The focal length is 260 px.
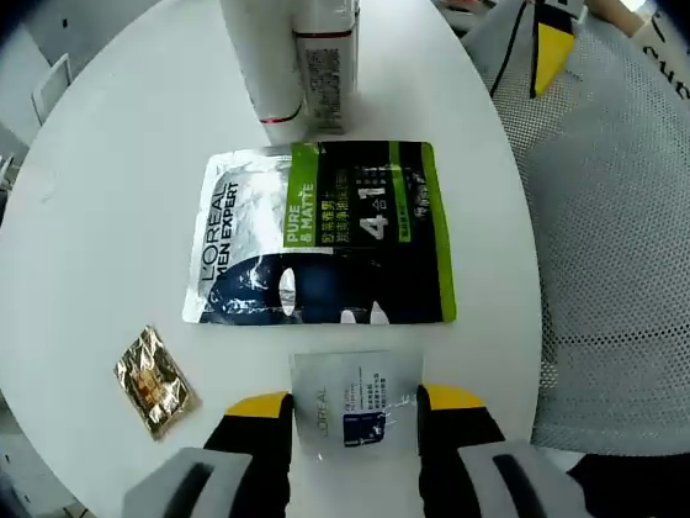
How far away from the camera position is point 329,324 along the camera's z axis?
13.5 cm

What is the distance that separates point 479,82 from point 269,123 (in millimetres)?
213

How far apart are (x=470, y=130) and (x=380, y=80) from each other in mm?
87

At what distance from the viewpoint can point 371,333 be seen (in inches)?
5.26

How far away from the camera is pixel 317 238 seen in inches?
5.69

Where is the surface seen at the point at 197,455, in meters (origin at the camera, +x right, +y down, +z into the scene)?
(-0.041, 0.054, 0.048)

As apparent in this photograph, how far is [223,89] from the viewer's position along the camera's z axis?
0.625 ft

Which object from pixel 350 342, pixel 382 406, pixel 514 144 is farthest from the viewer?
pixel 514 144

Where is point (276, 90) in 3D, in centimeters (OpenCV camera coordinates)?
(-3.6, -8.8, 11.3)

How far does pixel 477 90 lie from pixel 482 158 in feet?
0.306

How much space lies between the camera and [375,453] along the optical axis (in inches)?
4.54

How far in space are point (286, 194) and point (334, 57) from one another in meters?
0.086

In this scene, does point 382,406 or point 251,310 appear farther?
point 251,310

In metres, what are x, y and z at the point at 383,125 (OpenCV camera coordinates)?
(0.028, -0.098, 0.171)

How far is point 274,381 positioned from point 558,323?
7.56 inches

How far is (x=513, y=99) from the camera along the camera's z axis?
175 millimetres

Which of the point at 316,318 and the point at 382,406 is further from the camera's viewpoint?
the point at 316,318

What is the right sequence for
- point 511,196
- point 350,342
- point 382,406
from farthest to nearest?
point 511,196
point 350,342
point 382,406

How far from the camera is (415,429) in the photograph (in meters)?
0.119

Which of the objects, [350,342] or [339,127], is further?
[339,127]

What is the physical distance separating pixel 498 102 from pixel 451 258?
180 millimetres

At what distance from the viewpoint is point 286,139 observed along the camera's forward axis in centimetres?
15.5

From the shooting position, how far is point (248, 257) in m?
0.143
